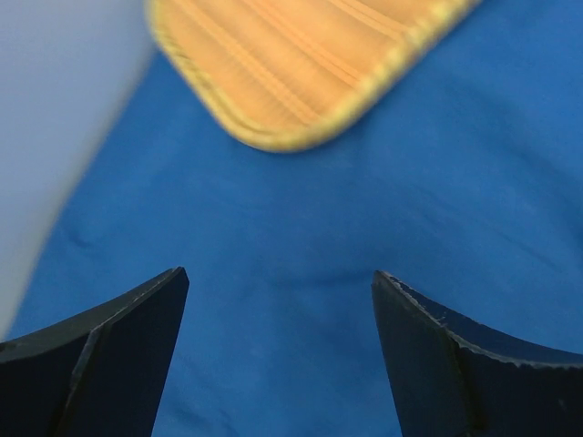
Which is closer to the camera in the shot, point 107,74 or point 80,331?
point 80,331

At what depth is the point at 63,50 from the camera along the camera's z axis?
249 millimetres

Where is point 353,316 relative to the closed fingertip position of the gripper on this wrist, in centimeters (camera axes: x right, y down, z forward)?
(4.0, 3.0, 5.4)

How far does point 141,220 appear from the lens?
0.924ft

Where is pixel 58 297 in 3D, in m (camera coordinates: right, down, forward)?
(-0.216, 0.069, 0.317)

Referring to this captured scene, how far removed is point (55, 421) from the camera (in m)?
0.068

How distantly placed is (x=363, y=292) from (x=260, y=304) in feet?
0.225

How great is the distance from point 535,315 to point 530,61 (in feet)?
0.414

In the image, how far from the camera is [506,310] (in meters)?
0.171

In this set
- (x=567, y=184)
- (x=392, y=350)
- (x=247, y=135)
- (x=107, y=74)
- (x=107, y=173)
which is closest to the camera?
(x=392, y=350)

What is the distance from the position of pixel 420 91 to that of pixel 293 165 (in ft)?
0.282

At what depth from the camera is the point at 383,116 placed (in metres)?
0.207

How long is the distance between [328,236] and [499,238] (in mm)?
91

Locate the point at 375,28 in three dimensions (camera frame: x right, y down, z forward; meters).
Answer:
(0.047, -0.116, 0.212)

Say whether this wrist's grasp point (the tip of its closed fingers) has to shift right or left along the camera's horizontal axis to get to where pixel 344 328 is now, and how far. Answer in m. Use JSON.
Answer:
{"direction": "right", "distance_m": 0.035}

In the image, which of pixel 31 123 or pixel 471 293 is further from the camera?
pixel 31 123

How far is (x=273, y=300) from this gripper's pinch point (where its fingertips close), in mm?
82

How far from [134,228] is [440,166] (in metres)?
0.231

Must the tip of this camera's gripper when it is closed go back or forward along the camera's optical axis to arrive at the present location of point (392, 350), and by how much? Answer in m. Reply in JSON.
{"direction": "back", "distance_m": 0.028}

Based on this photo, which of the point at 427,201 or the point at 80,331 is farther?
the point at 427,201

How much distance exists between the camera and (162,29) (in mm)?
287

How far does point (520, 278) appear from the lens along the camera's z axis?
170 millimetres

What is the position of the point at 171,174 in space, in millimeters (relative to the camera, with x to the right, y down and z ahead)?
(-97, -36, 273)

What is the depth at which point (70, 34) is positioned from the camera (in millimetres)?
246

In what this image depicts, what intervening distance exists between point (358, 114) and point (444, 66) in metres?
0.053

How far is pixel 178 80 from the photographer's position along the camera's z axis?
0.281m

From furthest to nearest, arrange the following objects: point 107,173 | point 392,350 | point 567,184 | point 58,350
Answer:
point 107,173
point 567,184
point 392,350
point 58,350
